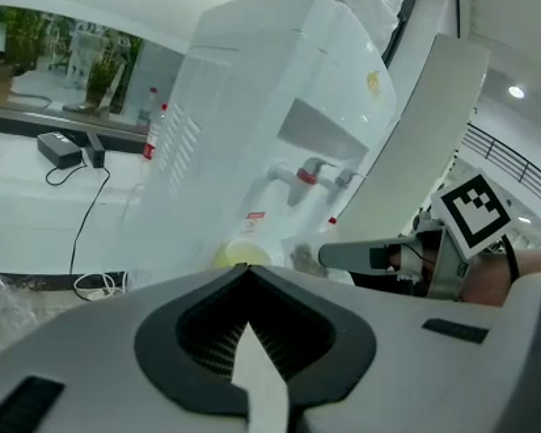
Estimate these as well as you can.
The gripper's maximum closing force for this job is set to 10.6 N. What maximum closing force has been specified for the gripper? 10.6 N
Identify whichever of pixel [134, 268] and the point at [245, 255] lies farther from the camera. pixel [134, 268]
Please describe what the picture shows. A wide-angle view over a grey gripper shows a white water dispenser with taps, a black power adapter with a cable on a white surface, plants behind glass, and a second device bearing a black-and-white square marker.
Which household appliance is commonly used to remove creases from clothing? An iron
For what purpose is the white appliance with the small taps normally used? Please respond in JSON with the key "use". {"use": "dispensing drinking water"}
What distance is pixel [160, 71] from the camera at? Roughly is fine. Spell it out. twenty-four inches
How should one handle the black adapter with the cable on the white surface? Grasp its body; avoid pulling the cable.
